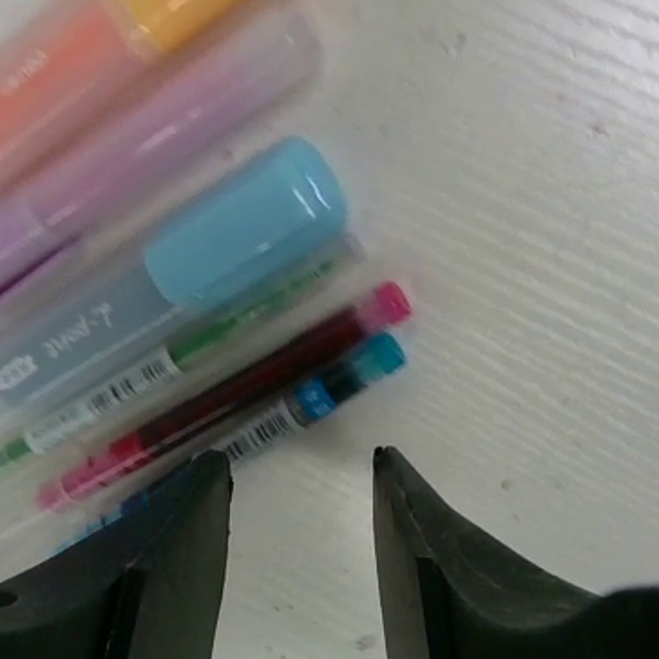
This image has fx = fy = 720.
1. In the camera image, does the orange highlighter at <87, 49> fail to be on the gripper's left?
no
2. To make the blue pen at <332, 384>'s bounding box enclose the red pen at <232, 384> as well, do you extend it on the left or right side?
left
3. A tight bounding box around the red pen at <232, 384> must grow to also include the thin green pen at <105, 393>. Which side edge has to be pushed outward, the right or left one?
left
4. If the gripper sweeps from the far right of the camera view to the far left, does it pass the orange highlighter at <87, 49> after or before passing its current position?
after
